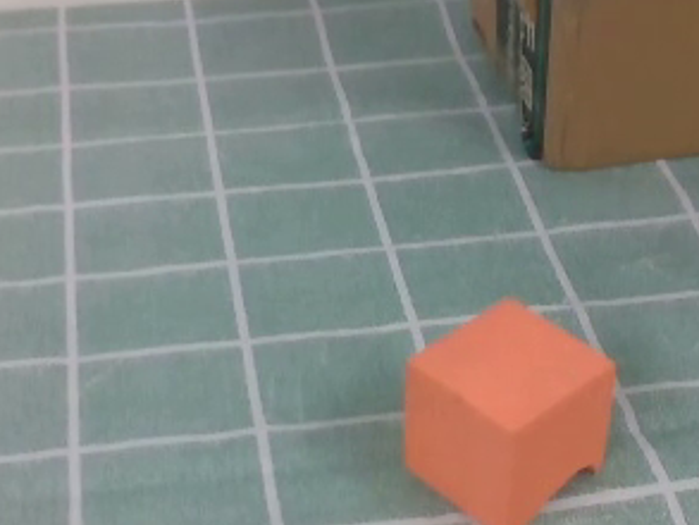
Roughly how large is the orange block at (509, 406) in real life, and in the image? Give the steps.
Real span ≈ 4.8 cm
Opposite edges: (446, 495), (563, 332)
Span in pixels = √((563 - 446)² + (495 - 332)²) = 201 px
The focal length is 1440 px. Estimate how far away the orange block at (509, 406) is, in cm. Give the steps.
Distance = focal length · real span / span in pixels = 1440 · 4.8 / 201 = 34.4 cm
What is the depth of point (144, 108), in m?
0.511
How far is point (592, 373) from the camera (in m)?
0.338
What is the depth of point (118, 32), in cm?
55.6
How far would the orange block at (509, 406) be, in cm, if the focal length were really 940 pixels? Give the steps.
Distance = focal length · real span / span in pixels = 940 · 4.8 / 201 = 22.4 cm
